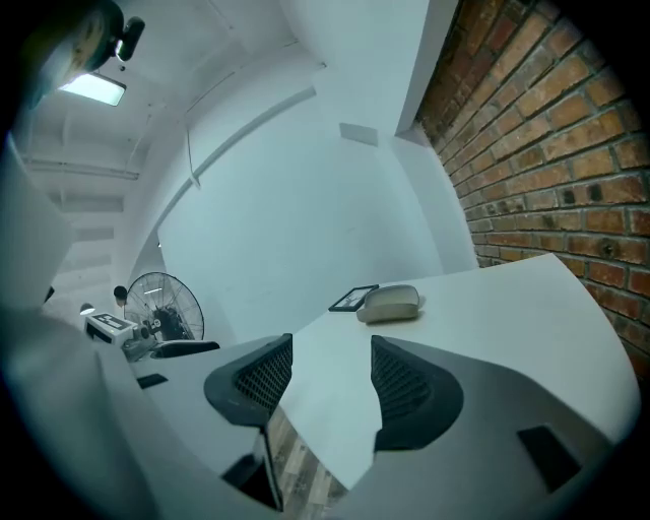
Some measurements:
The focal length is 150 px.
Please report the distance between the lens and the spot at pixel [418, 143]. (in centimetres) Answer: I'd say 59.6 centimetres.
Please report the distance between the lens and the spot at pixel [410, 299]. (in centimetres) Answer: I'd say 37.5 centimetres.
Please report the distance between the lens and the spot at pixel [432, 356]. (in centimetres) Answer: I'd say 6.3 centimetres.
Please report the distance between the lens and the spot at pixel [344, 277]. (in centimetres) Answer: I'd say 91.1 centimetres.
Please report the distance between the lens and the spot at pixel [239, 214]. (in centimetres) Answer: I'd say 100.6 centimetres.
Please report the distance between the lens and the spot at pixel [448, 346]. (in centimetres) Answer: I'd say 21.4 centimetres.
